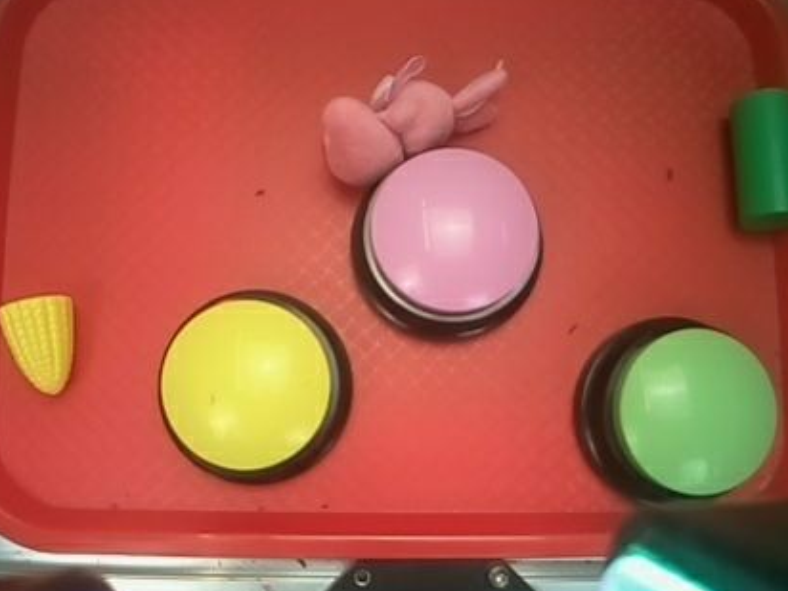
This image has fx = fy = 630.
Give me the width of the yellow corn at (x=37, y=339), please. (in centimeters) 2.8 centimeters
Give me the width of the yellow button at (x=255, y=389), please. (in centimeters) 6.9 centimeters
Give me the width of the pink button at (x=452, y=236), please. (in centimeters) 7.3 centimeters
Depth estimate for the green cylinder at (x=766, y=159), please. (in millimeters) 279 millimeters
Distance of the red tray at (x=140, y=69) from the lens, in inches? 11.8 inches
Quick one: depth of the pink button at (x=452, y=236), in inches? 10.2 inches
